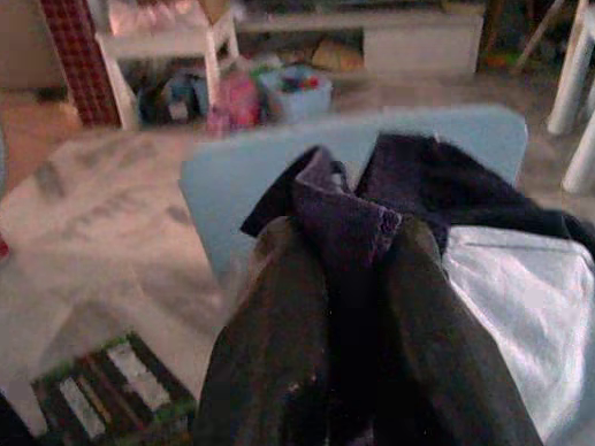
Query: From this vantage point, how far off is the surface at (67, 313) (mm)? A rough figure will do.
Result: 1185
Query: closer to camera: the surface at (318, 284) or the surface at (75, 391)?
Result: surface at (318, 284)
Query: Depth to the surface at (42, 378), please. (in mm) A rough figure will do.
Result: 848
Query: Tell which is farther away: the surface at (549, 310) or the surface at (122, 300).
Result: surface at (122, 300)
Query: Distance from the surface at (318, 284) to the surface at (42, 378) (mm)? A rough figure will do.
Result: 946
